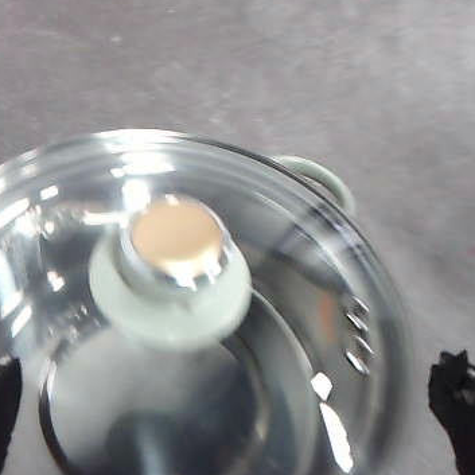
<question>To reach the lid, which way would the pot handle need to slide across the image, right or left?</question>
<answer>Left</answer>
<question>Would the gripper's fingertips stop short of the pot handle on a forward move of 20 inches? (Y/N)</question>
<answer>N</answer>
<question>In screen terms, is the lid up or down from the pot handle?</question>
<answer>Down</answer>
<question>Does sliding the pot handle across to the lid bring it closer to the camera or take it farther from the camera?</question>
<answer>Closer</answer>
